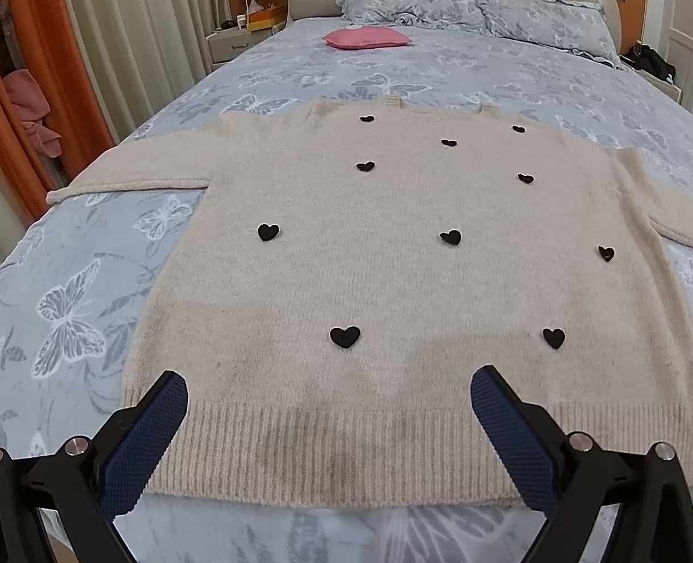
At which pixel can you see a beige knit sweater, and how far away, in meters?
(400, 273), 0.278 meters

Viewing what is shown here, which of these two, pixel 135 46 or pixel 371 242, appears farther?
pixel 135 46

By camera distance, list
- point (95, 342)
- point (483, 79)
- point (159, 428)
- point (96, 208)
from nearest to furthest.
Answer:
1. point (159, 428)
2. point (95, 342)
3. point (96, 208)
4. point (483, 79)

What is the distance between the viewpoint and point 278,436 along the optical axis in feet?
0.65

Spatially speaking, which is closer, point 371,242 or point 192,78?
point 371,242

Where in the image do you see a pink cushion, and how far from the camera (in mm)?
(364, 37), 822 mm

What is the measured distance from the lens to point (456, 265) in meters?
0.28

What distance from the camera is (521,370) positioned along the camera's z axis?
0.709ft

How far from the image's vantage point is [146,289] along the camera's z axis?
0.28 meters

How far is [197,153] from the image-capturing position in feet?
1.44

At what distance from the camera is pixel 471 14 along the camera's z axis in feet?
3.48

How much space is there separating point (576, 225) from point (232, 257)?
34.8 centimetres

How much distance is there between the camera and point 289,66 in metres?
0.72

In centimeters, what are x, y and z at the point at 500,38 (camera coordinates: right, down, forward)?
(62.9, -95.0, 103.9)

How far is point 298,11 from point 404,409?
6.352 ft

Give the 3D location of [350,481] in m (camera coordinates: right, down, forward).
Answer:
(0.004, 0.115, 0.178)

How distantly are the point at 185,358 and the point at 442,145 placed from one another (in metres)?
0.38

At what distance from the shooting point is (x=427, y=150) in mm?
408
